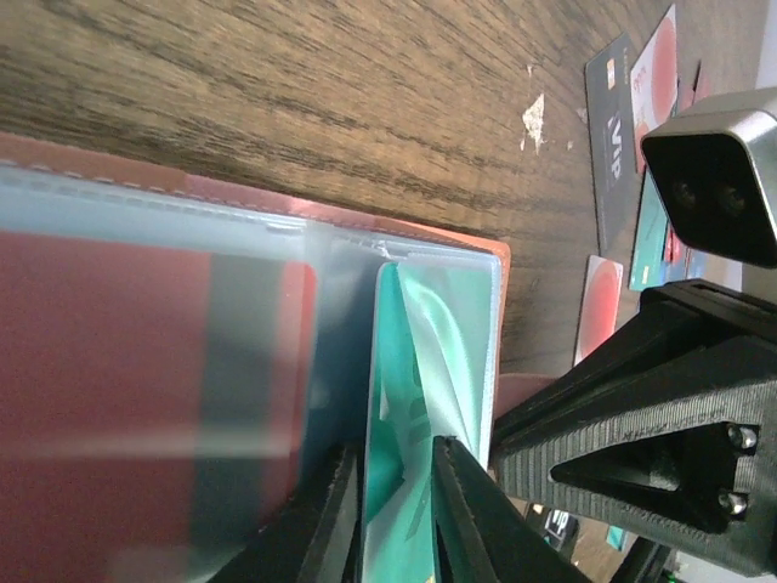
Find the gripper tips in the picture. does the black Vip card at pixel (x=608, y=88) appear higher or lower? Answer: higher
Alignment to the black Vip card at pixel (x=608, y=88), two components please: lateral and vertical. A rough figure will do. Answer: right by 90 mm, up by 67 mm
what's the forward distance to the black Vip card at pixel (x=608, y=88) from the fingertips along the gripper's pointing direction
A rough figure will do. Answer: around 145 mm
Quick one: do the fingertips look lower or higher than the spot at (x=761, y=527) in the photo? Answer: higher
